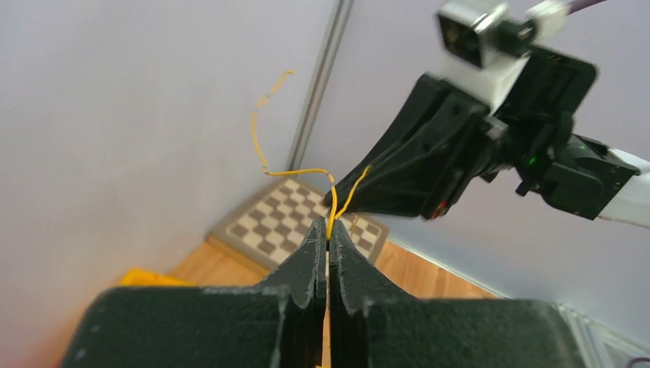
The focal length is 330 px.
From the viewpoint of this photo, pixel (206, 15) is 35.9 centimeters away.
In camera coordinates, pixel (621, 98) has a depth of 58.9 centimeters.
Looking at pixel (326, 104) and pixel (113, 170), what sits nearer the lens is pixel (113, 170).
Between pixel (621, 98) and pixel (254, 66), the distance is 64.4 centimeters.
